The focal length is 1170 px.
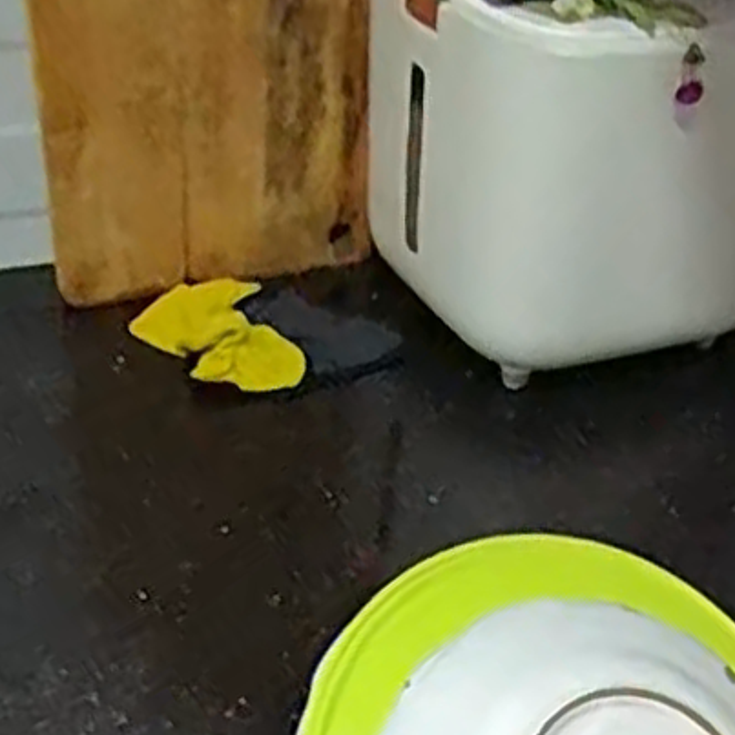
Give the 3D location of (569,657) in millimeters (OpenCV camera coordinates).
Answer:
(88, 126, 494)

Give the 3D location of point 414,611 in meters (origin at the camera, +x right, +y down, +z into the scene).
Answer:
(0.022, 0.111, 0.521)

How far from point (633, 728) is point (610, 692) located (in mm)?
18

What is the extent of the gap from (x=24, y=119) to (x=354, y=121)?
0.243m

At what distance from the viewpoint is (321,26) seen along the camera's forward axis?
0.882 metres

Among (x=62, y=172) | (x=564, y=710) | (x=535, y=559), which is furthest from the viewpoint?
(x=62, y=172)

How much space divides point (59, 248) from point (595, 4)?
44.8 cm

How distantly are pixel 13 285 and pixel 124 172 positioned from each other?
139 millimetres

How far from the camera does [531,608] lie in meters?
0.522

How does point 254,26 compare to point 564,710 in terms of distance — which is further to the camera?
point 254,26

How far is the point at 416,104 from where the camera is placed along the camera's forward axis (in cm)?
79.0

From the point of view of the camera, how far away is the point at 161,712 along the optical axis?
21.81 inches

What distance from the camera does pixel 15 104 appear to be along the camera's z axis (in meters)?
0.890

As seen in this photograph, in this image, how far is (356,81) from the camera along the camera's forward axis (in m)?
0.911

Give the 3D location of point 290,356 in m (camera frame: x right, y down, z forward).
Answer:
(-0.052, -0.007, 0.815)

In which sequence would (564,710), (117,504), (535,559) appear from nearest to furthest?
(564,710) → (535,559) → (117,504)

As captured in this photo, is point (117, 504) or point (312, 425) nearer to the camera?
point (117, 504)

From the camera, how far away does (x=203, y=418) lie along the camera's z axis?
2.566ft

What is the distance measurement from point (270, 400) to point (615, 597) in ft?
1.091

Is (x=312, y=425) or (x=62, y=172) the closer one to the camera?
(x=312, y=425)

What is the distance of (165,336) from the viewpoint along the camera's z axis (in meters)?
0.845

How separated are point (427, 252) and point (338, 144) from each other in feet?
0.487

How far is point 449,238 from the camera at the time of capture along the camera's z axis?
2.618 ft
